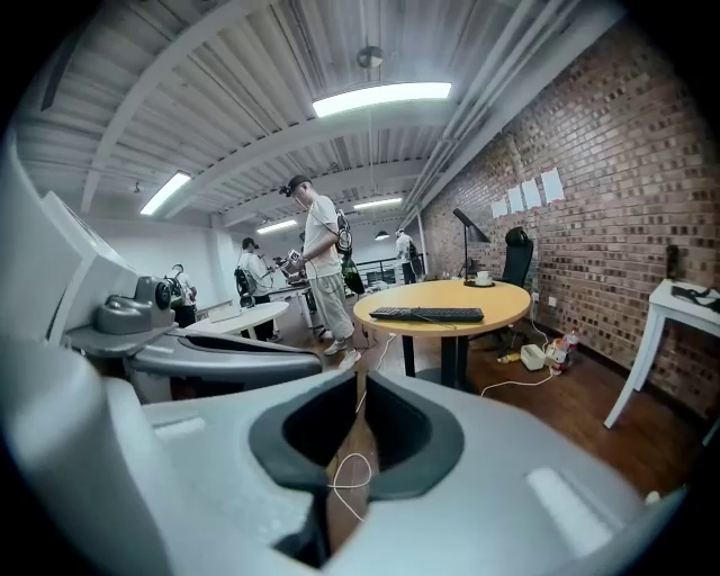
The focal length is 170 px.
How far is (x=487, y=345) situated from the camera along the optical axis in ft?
4.884

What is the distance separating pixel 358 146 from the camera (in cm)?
252.1

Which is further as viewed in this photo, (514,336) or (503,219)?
(503,219)

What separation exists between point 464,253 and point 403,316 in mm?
3220

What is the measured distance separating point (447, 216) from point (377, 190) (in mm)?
2239

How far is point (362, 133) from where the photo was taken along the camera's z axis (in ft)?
7.145

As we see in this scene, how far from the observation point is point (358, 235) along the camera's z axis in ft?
18.597

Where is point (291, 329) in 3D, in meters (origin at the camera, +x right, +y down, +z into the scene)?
(-1.418, 0.869, 3.268)

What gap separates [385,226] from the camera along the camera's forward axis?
5.514 meters

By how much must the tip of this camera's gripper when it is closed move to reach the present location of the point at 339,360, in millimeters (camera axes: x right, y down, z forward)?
(-253, 810, 1770)

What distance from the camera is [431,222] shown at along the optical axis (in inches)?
181.52

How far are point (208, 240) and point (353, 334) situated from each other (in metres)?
4.272

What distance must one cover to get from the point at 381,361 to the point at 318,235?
4.585 ft

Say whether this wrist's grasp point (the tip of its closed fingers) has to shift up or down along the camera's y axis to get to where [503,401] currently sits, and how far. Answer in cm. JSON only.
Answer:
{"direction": "down", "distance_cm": 73.3}

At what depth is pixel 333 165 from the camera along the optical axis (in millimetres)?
3020

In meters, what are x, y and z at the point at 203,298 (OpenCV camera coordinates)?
(-3.719, 0.287, 3.131)

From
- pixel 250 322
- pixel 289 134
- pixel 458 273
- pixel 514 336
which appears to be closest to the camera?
pixel 250 322

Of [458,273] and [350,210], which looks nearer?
[458,273]

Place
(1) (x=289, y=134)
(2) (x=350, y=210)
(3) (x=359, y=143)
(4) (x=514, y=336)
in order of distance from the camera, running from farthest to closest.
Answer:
(2) (x=350, y=210) → (3) (x=359, y=143) → (1) (x=289, y=134) → (4) (x=514, y=336)

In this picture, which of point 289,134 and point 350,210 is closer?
point 289,134

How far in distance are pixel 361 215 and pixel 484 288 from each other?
513.7 cm

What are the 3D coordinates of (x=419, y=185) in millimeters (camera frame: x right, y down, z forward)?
(1399, -2471, 3668)

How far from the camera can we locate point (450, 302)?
31.45 inches

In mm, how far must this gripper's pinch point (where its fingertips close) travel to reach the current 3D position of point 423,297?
960

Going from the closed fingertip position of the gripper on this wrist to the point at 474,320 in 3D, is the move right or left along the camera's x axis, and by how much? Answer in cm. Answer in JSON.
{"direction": "right", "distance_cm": 39.7}

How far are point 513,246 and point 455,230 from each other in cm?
218.1

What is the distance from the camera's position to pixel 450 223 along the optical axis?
3456mm
